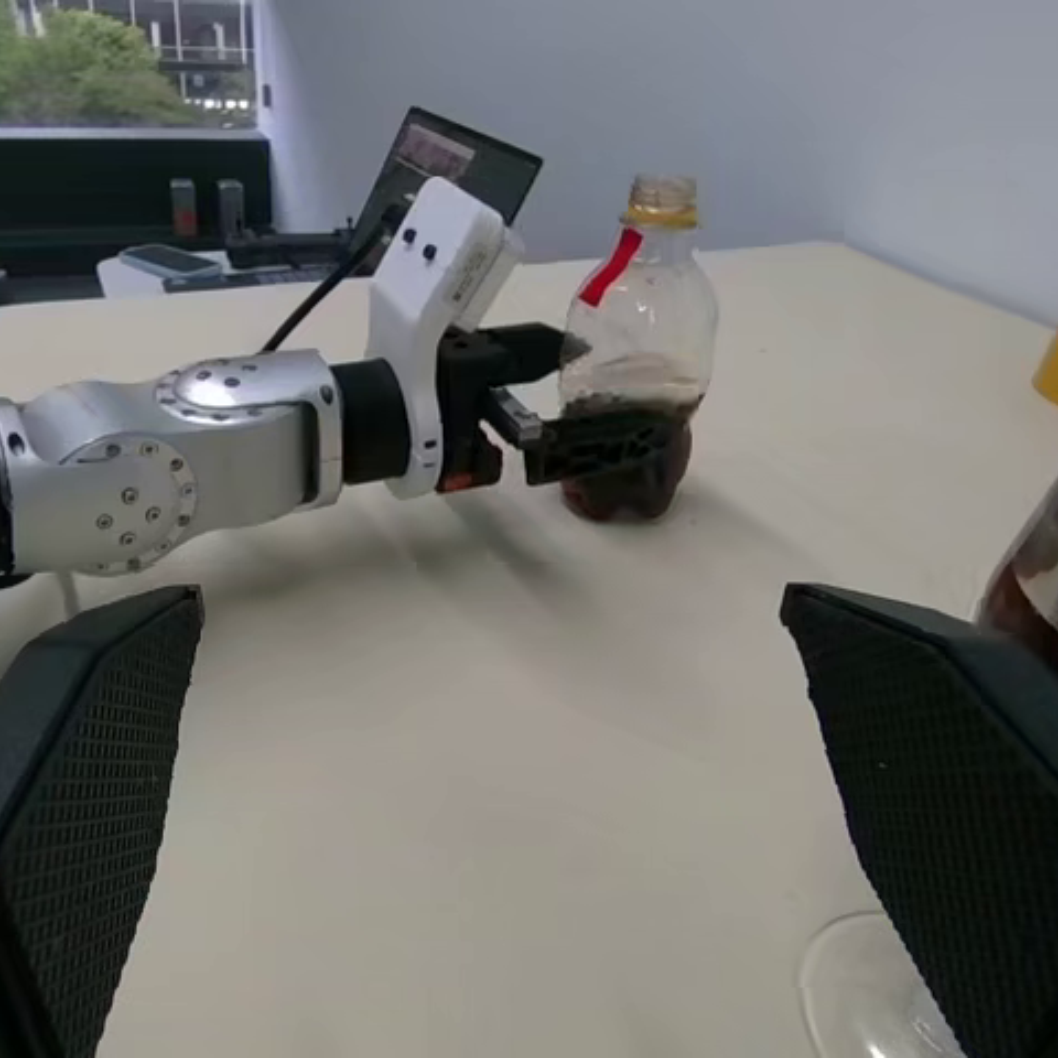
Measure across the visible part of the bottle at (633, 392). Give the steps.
Physical size ≈ 15.3 cm
Endpoints: (618, 518), (659, 179)
Size in pixels = √((659 − 618)² + (518 − 179)²) = 341 px
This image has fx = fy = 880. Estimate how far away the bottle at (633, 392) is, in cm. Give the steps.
Depth = focal length × physical size ÷ size in pixels = 880 × 15.3 ÷ 341 = 39.5 cm
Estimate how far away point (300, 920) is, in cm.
24.6
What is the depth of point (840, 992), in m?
0.23
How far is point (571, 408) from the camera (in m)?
0.38
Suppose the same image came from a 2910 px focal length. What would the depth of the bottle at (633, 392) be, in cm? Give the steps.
Depth = focal length × physical size ÷ size in pixels = 2910 × 15.3 ÷ 341 = 130.6 cm
